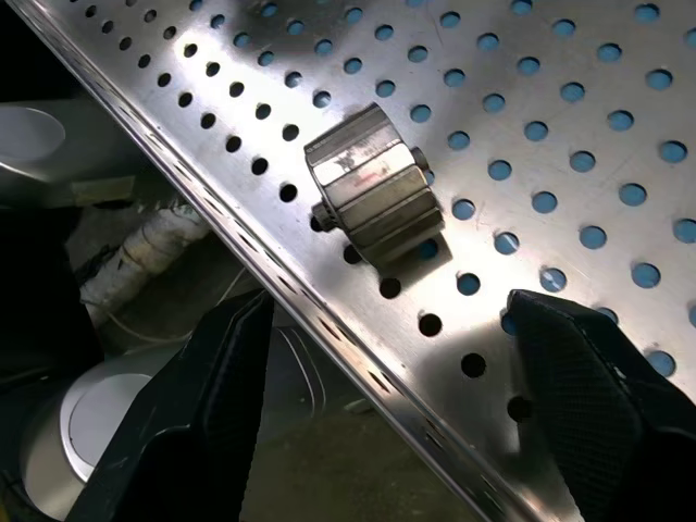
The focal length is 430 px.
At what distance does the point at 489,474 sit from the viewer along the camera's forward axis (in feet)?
0.34

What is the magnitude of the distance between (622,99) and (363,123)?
7.2cm

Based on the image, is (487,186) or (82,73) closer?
(487,186)

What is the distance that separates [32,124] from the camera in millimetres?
327

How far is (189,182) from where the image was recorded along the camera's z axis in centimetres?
14.8

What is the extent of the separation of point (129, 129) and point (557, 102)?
0.15 m

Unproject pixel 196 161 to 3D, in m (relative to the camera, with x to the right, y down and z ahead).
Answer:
(-0.053, -0.036, 0.153)

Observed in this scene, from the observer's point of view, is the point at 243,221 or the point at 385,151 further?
the point at 243,221

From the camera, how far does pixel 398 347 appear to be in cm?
11.6

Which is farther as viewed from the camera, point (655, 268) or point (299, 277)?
point (299, 277)

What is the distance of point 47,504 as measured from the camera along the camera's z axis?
0.710 ft

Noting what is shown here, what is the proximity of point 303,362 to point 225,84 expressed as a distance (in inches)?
9.32

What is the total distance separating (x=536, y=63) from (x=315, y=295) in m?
0.09

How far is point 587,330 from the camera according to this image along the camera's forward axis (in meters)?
0.08

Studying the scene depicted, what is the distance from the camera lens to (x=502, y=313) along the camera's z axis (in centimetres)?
11.1

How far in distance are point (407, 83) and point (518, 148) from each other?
4.1cm

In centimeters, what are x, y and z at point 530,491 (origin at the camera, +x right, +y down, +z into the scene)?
(4.3, 5.4, 10.0)

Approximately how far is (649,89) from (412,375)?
9.9 centimetres

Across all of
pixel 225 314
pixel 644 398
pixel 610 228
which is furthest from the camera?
pixel 610 228

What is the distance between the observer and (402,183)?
0.10 m

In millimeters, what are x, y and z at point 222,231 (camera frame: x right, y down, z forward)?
(-38, -10, 134)

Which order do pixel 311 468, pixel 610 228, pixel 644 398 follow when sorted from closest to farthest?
pixel 644 398 → pixel 610 228 → pixel 311 468

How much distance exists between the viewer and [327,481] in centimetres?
85.3
